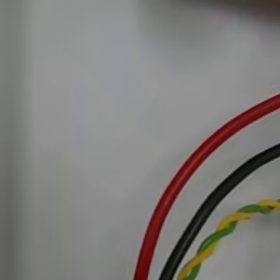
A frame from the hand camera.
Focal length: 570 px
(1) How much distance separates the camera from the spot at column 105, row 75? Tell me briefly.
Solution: I'd say 0.102 meters.
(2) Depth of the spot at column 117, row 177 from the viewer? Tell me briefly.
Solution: I'd say 0.104 meters.
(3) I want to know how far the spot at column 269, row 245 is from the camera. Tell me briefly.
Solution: Estimated at 0.103 meters.
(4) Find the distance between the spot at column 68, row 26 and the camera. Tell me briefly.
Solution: About 0.101 meters.
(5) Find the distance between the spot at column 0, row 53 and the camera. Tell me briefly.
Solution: Somewhere near 0.103 meters.
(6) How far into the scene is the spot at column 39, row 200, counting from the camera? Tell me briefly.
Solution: Somewhere near 0.105 meters.
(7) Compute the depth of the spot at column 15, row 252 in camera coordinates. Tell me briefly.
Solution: 0.107 meters from the camera.
